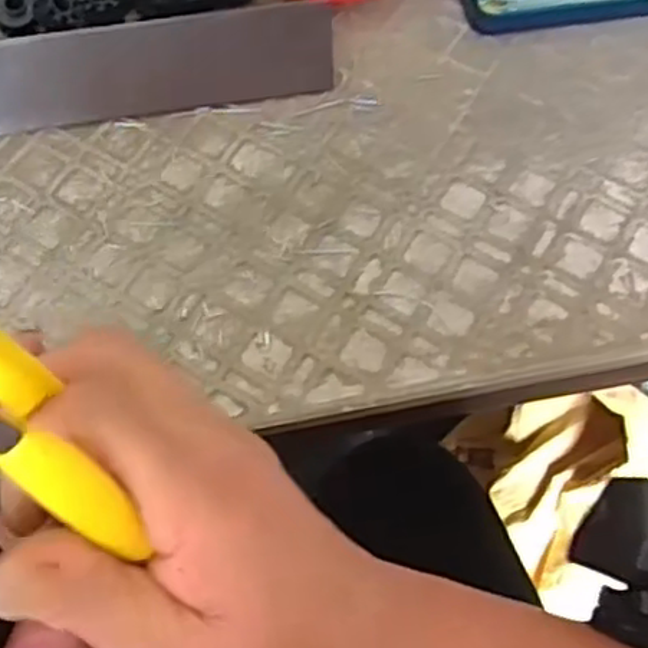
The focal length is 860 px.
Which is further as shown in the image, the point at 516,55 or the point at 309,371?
the point at 516,55

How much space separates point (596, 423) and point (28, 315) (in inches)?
24.80

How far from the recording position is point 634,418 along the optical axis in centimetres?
69.7

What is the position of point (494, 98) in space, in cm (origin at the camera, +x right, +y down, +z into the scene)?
(7.0, -9.4, 39.0)

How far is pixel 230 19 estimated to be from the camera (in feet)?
1.188

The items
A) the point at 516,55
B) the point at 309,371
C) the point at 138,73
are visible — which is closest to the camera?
the point at 309,371

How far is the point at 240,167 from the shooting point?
0.358 meters

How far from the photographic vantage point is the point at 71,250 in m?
0.330

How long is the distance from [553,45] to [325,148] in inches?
4.55

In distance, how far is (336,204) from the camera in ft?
1.163

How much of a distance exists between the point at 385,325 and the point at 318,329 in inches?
1.01

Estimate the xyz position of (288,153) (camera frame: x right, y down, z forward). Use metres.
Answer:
(-0.016, -0.070, 0.363)

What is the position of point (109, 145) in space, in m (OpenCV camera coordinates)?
(-0.089, -0.074, 0.356)

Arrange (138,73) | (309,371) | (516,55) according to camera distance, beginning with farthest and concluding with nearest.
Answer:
1. (516,55)
2. (138,73)
3. (309,371)

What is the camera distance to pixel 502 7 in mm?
408

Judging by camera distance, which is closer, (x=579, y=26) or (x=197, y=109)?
(x=197, y=109)

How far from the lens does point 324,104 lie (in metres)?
0.377

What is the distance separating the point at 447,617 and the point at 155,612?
0.092 m

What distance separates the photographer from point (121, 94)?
36.4cm

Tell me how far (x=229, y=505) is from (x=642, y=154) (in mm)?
269

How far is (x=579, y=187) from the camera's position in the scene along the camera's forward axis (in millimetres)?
374

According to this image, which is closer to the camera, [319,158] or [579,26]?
[319,158]

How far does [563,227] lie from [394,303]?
7.8cm
